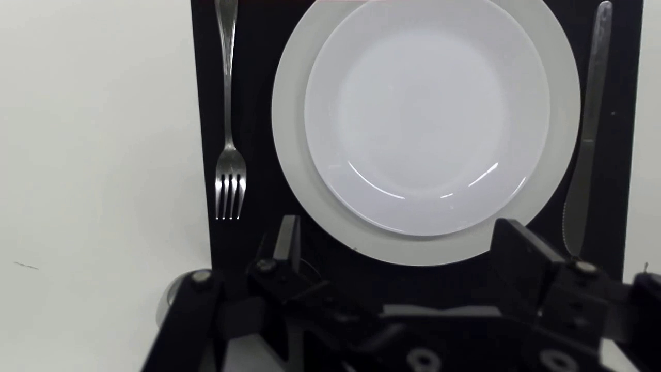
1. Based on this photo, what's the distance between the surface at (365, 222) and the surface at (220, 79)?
0.168 meters
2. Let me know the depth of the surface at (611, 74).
0.297 meters
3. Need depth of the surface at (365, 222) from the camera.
0.285 meters
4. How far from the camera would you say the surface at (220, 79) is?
0.292 meters
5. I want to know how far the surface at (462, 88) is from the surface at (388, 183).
0.097 meters
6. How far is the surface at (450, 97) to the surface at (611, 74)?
0.141 meters
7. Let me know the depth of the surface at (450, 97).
0.288 meters
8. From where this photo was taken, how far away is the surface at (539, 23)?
0.273 meters
